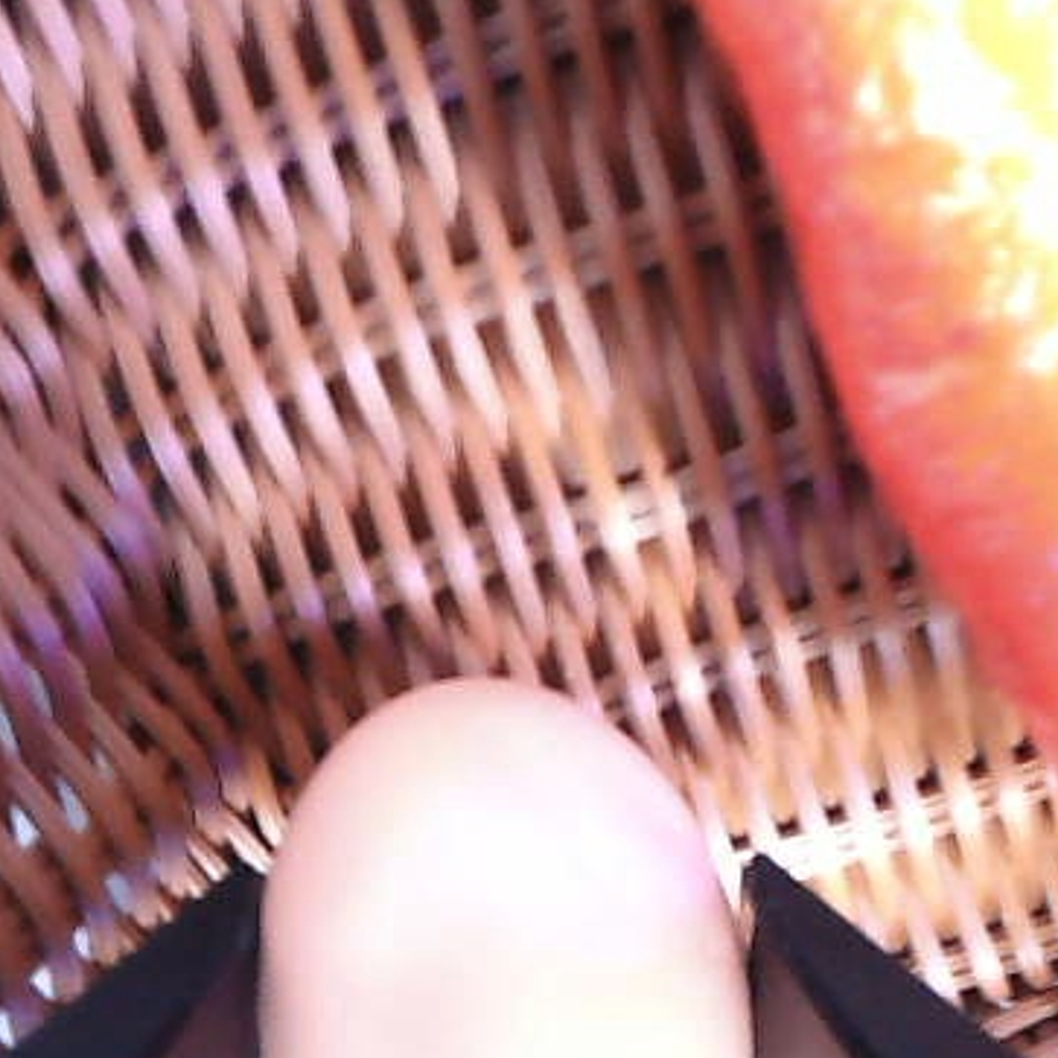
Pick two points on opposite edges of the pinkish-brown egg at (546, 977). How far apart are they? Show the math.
Actual size ≈ 4.0 cm
Opposite edges: (263, 977), (741, 977)
Size in pixels = 741 − 263 = 478 px
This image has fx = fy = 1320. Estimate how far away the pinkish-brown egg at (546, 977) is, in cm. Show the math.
Distance = focal length × actual size ÷ size in pixels = 1320 × 4.0 ÷ 478 = 11.0 cm
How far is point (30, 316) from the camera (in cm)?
12.6
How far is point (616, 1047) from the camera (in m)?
0.101
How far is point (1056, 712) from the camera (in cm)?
12.1
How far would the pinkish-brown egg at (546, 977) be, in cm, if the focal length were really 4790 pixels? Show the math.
Distance = focal length × actual size ÷ size in pixels = 4790 × 4.0 ÷ 478 = 40.1 cm
